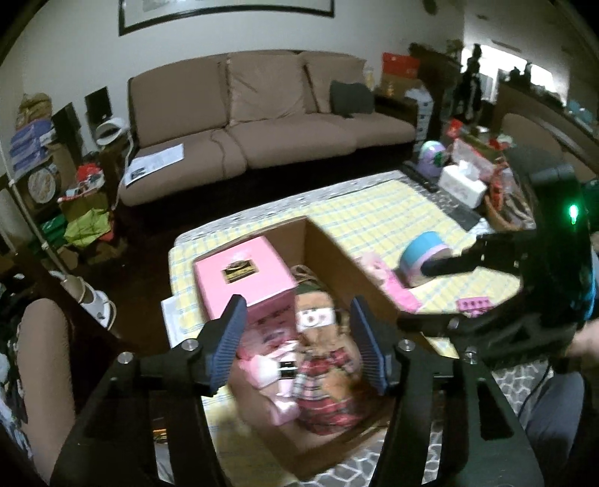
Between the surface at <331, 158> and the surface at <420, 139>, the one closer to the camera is the surface at <331, 158>.
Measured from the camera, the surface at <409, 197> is twenty-six inches away.
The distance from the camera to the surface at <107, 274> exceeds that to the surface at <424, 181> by seven inches.
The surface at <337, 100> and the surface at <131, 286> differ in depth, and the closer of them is the surface at <131, 286>.
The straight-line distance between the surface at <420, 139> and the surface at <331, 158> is fifty-five inches.
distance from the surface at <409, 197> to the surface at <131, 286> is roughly forty-eight inches
